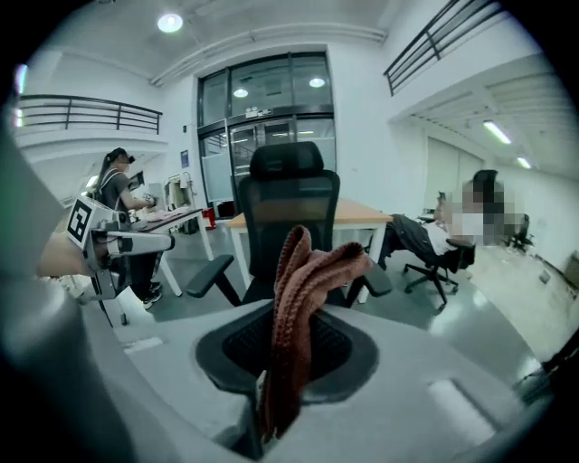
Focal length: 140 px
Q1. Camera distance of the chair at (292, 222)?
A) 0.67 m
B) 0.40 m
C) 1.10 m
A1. A

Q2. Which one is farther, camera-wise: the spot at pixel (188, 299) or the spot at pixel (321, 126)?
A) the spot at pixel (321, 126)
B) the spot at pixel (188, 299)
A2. A

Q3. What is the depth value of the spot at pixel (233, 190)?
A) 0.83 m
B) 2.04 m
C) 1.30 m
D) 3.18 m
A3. D

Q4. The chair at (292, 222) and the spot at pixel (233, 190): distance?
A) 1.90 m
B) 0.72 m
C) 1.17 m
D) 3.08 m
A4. D

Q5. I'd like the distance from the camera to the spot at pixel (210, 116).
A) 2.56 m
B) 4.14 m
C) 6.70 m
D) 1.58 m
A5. A

